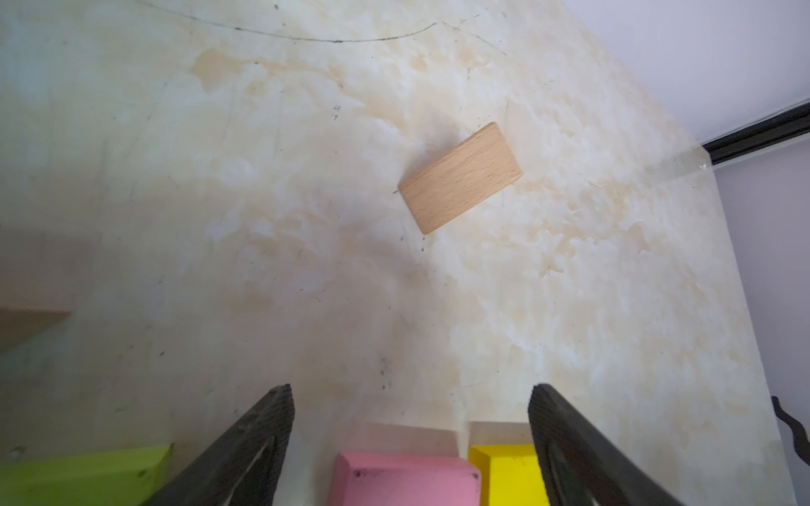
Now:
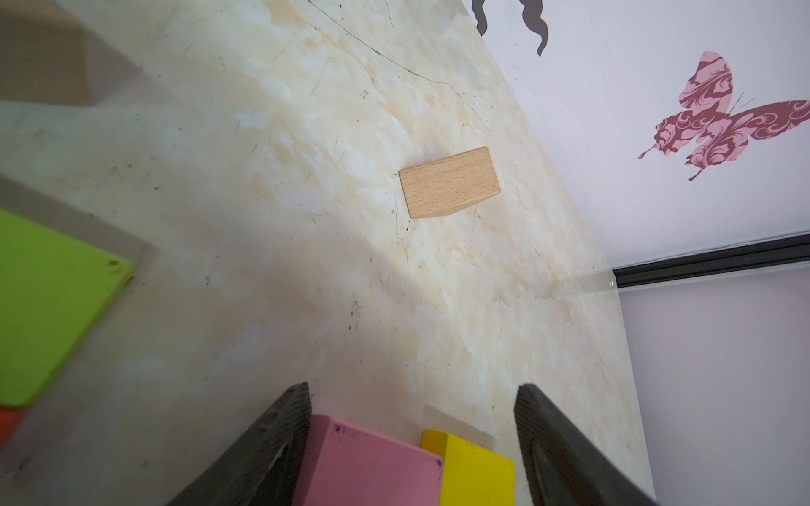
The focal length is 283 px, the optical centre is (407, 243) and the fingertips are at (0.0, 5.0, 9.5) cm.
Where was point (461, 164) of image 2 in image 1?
[467, 155]
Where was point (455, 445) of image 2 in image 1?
[501, 464]
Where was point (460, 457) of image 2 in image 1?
[509, 473]
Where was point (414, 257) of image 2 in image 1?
[437, 276]
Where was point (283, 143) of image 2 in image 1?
[262, 233]
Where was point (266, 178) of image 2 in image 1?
[258, 281]
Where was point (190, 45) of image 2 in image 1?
[133, 182]
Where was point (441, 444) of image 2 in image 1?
[485, 463]
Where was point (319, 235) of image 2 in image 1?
[329, 311]
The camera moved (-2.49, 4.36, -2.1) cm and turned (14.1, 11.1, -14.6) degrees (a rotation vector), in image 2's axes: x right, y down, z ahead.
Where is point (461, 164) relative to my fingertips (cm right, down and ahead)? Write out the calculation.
Match in image 1: (467, 155)
Lens distortion: small
Without the rotation = (467, 155) rotated by (-14.1, -11.1, 14.6) degrees = (421, 238)
Parallax in y = 238 − 164 = 74 px
Pixels from centre = 238 − 243 = -5 px
Depth = (focal length × move down − pixels from centre × move ahead) ÷ parallax = (283 × 4.36 − (-5) × (-2.1)) ÷ 74 = (1233.88 − 10.5) ÷ 74 = 1223.38 ÷ 74 = 16.5 cm
Right of the camera ≈ 3.2 cm
Down from the camera ≈ -4.3 cm
Offset = (right, down, depth) − fingertips = (3.2, -4.3, 16.5) − (0.0, 5.0, 9.5) = (3.2, -9.3, 7.0) cm
Would closing now pinch that exact spot? no
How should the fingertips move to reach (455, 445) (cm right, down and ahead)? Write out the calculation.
Match in image 1: (501, 464)
Lens distortion: small
Without the rotation = (501, 464) rotated by (-14.1, -11.1, 14.6) degrees = (379, 611)
Parallax in y = 611 − 445 = 166 px
Pixels from centre = 611 − 243 = 368 px
Depth = (focal length × move down − pixels from centre × move ahead) ÷ parallax = (283 × 4.36 − 368 × (-2.1)) ÷ 166 = (1233.88 − (-772.8)) ÷ 166 = 2006.68 ÷ 166 = 12.1 cm
Right of the camera ≈ 2.1 cm
Down from the camera ≈ 8.1 cm
Offset = (right, down, depth) − fingertips = (2.1, 8.1, 12.1) − (0.0, 5.0, 9.5) = (2.1, 3.1, 2.6) cm
Would closing now pinch that exact spot? no
